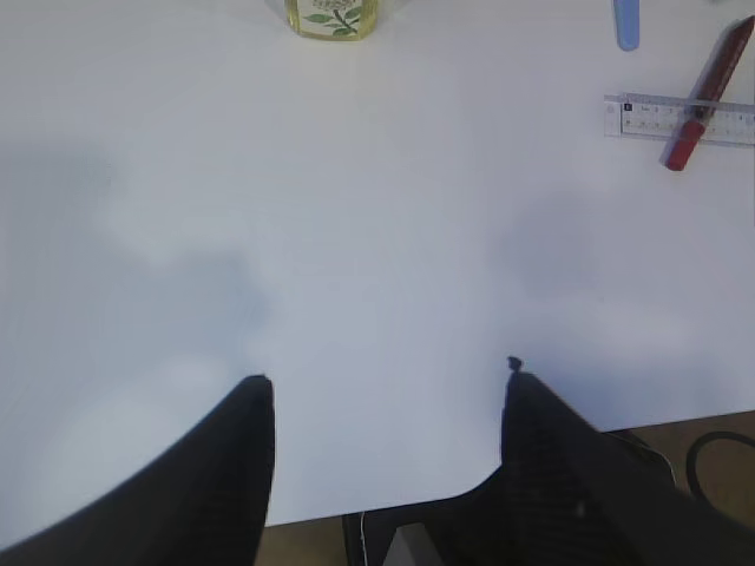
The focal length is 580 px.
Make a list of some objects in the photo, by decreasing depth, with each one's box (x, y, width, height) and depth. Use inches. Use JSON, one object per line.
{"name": "dark red pen", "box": [665, 17, 90, 154], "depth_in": 16.0}
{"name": "clear plastic ruler", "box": [604, 93, 151, 54], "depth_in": 15.9}

